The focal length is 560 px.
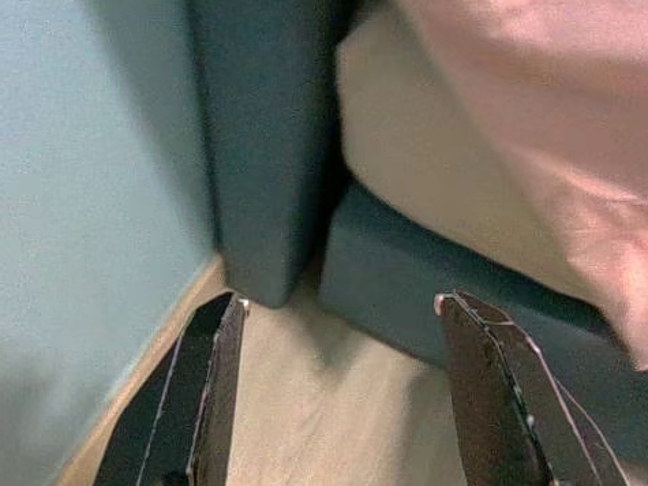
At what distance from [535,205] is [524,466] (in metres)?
0.267

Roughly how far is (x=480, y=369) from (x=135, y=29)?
1.102 feet

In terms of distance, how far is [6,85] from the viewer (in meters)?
0.277

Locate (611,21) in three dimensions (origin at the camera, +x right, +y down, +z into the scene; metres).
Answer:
(0.109, -0.084, 0.212)

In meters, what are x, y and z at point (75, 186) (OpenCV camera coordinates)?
(-0.165, -0.038, 0.362)

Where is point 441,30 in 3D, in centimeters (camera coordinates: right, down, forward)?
(5.3, -9.6, 25.0)

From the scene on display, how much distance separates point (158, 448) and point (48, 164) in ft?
1.013

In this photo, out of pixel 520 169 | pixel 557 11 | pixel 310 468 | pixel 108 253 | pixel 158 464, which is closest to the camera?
pixel 158 464

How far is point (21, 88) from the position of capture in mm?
287

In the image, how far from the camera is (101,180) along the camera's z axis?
38.5cm

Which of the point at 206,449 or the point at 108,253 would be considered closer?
the point at 206,449

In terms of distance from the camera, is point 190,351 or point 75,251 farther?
point 75,251

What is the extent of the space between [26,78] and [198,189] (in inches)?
9.72

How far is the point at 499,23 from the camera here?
0.752 ft

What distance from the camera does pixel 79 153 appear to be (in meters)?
0.353

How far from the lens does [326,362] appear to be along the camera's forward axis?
668mm

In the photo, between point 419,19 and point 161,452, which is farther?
point 419,19

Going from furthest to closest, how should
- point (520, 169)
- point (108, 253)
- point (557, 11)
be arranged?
point (108, 253)
point (520, 169)
point (557, 11)

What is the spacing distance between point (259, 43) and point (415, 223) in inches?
8.41

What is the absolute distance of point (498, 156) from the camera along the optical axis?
306 mm

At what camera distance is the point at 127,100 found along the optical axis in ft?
1.221

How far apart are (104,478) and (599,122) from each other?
0.259 meters

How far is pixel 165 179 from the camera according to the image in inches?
18.28
